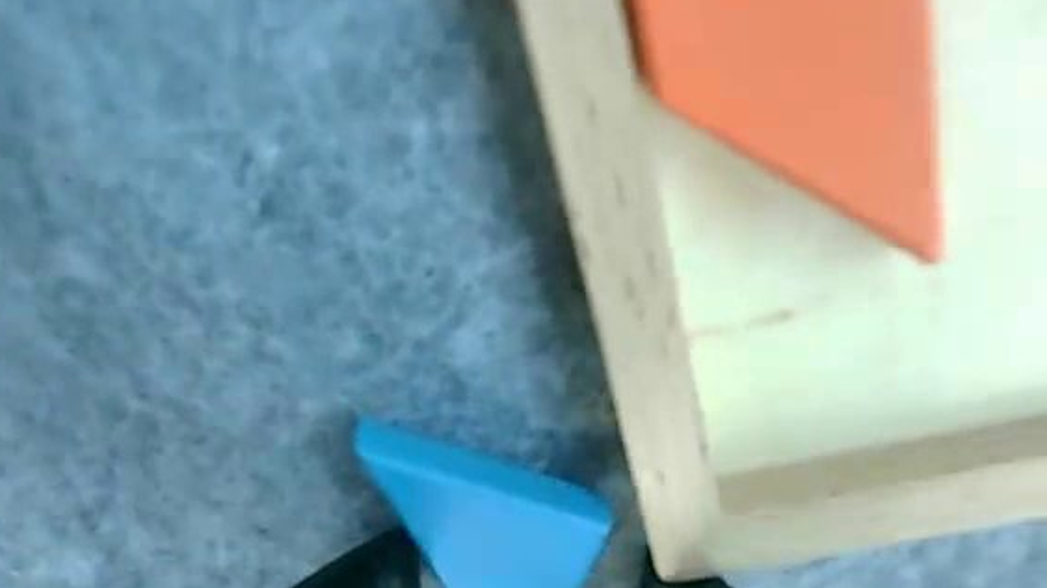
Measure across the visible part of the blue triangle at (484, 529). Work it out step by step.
Physical size ~ 2.1 cm
Endpoints: (431, 564), (560, 480)
Size in the image = sqrt((560 - 431)**2 + (564 - 480)**2) = 154 px
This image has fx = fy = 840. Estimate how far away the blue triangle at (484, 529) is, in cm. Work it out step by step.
Distance from the camera = focal length * physical size / size in the image = 840 * 2.1 / 154 = 11.5 cm
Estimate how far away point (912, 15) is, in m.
0.072
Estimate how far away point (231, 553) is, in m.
0.121
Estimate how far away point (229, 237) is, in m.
0.098
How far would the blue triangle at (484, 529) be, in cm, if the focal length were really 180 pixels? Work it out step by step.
Distance from the camera = focal length * physical size / size in the image = 180 * 2.1 / 154 = 2.5 cm
